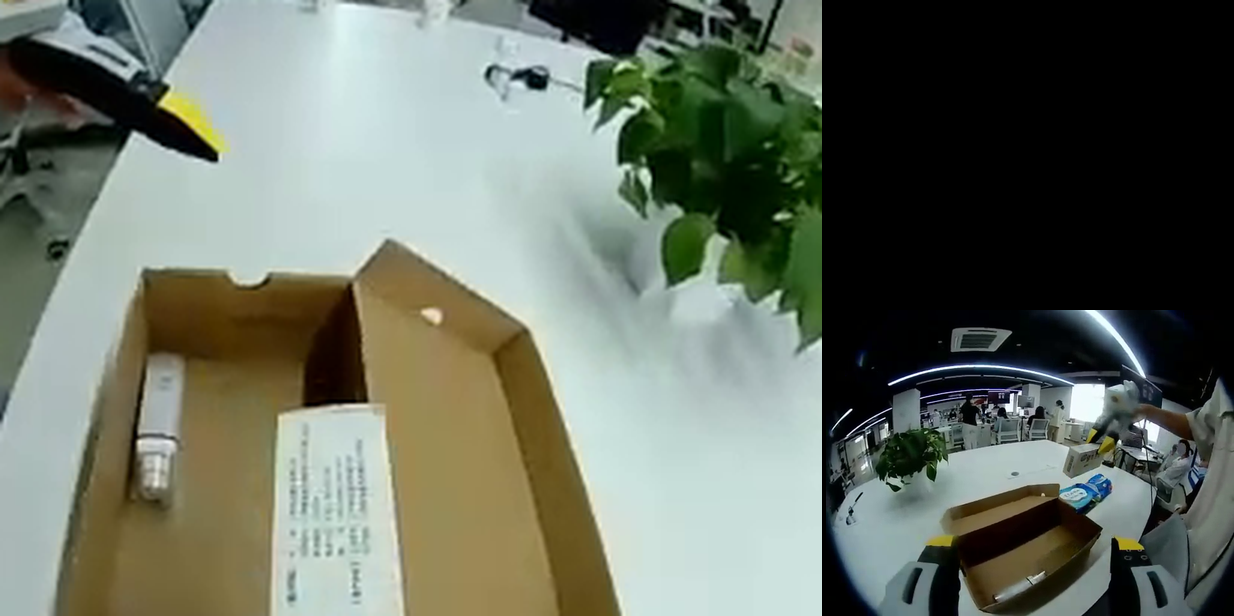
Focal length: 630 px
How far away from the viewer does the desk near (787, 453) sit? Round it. 22 inches.
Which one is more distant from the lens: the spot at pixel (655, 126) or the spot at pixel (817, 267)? The spot at pixel (655, 126).
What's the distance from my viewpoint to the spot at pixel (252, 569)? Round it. 14 inches.
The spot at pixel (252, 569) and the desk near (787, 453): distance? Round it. 21 inches.
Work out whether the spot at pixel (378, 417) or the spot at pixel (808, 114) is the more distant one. The spot at pixel (808, 114).
